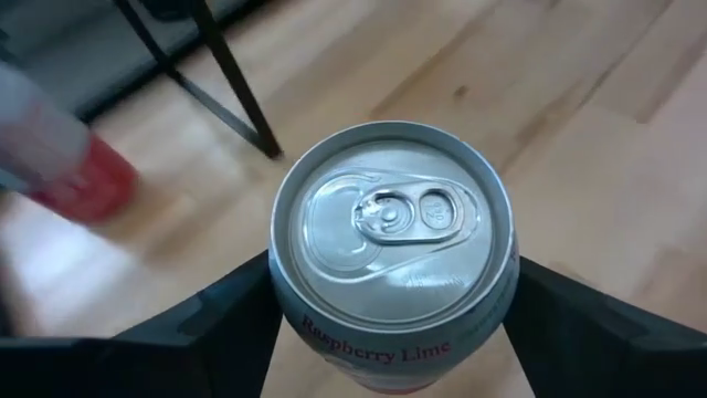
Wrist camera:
Estimate the real-world distance between the spot at pixel column 563, row 202 and the spot at pixel column 200, row 46.
15.3 in
Check: the spot at pixel column 528, row 324 nearer than 8 in to camera?
yes
depth of the spot at pixel column 603, row 199
9.0 in
Depth of the spot at pixel column 203, row 304 from the viewer?
2.7 in
